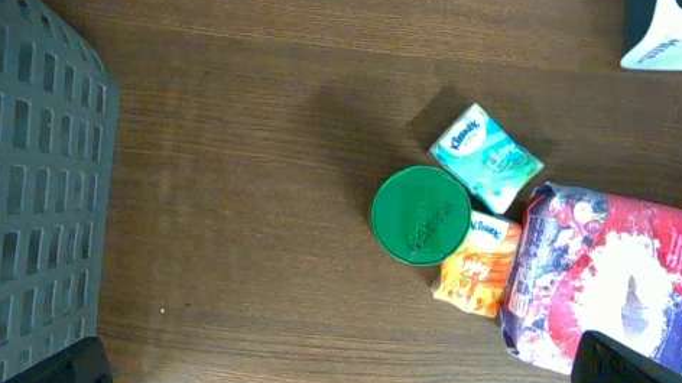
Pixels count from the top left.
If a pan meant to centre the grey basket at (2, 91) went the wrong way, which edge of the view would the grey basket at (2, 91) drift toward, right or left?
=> left
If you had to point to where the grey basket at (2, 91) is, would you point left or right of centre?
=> left
